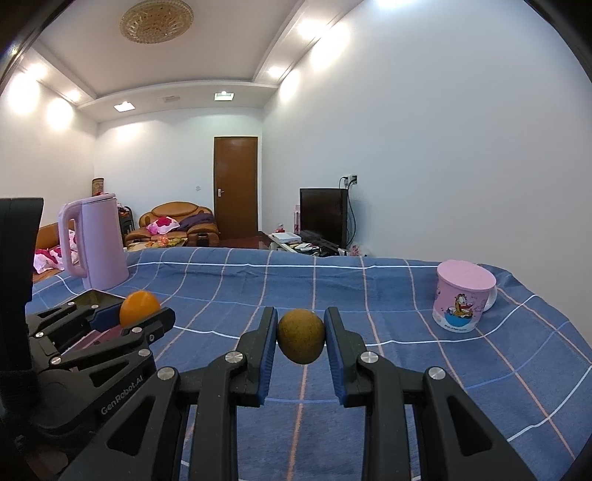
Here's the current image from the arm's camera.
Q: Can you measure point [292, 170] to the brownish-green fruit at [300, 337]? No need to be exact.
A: 289 centimeters.
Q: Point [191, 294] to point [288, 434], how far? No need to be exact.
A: 32 centimeters.
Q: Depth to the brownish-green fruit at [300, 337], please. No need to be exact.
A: 11 centimeters.
